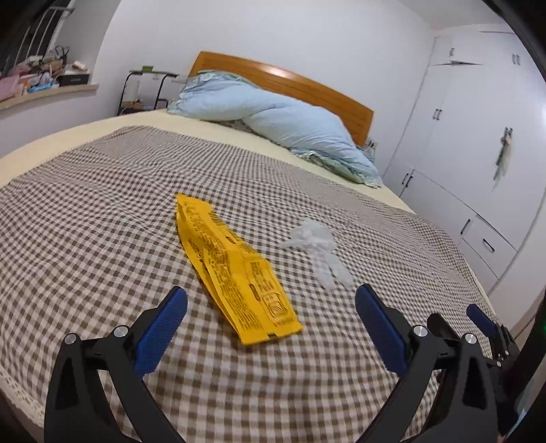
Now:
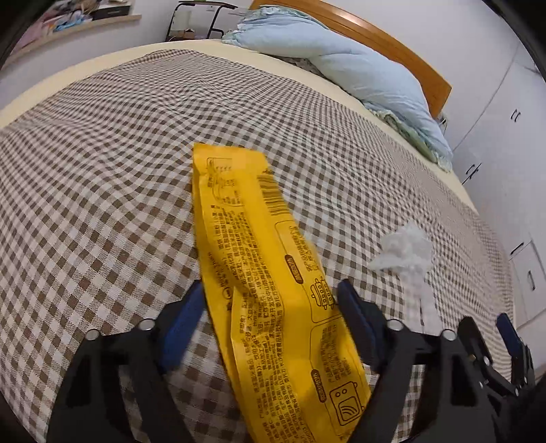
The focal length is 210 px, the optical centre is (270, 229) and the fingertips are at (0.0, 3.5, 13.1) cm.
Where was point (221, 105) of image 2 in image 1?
[180, 173]
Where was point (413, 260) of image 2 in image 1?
[314, 240]
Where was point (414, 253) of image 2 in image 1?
[314, 236]
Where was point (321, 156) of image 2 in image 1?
[247, 196]
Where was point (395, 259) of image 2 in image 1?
[300, 241]
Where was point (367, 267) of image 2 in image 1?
[279, 248]
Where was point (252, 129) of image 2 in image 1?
[201, 186]
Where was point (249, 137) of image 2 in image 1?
[200, 191]
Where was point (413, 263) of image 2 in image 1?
[315, 242]
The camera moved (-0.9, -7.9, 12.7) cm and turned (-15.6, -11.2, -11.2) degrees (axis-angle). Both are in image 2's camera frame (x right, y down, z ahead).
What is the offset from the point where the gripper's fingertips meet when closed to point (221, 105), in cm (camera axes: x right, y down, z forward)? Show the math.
Same point in image 1: (180, 173)
Lens distortion: too large to triangulate
Estimated depth: about 23.4 cm
Right of the camera: about -6.3 cm
Down from the camera: about -16.2 cm
Offset = (right, down, depth) - fingertips = (-6.3, -16.2, 23.4) - (0.0, 3.5, 13.1) = (-6.3, -19.7, 10.3) cm
Between the fingers? no
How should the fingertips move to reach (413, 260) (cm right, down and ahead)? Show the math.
Same point in image 1: (314, 240)
Lens distortion: too large to triangulate
Estimated depth: about 17.7 cm
Right of the camera: about 14.7 cm
Down from the camera: about 3.2 cm
Offset = (right, down, depth) - fingertips = (14.7, 3.2, 17.7) - (0.0, 3.5, 13.1) = (14.7, -0.3, 4.6) cm
Between the fingers? no
